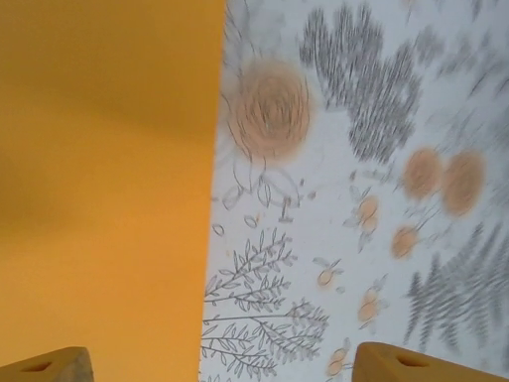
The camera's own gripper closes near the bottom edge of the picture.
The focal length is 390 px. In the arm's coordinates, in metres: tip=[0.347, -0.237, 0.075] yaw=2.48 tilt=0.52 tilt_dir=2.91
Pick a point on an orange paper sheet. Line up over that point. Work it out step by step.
Orange paper sheet: at (58, 99)
Where the gripper would land: (147, 280)
Error right in the image: about -0.024 m
Error up in the image: about 0.065 m
Image right, in the arm's axes = (cos(yaw), sin(yaw)) = (cos(2.48), sin(2.48)) = (-0.789, 0.614)
Image up, in the arm's axes = (-sin(yaw), cos(yaw)) = (-0.614, -0.789)
Move = error right * image right + error up * image up = -0.024 * (-0.789, 0.614) + 0.065 * (-0.614, -0.789) = (-0.021, -0.066) m
New position = tip + move = (0.347, -0.237) + (-0.021, -0.066) = (0.326, -0.303) m
Distance to move = sqrt((-0.021)^2 + (-0.066)^2) = 0.069 m
Lined up already (within 0.02 m)? 0.069 >= 0.02, so no
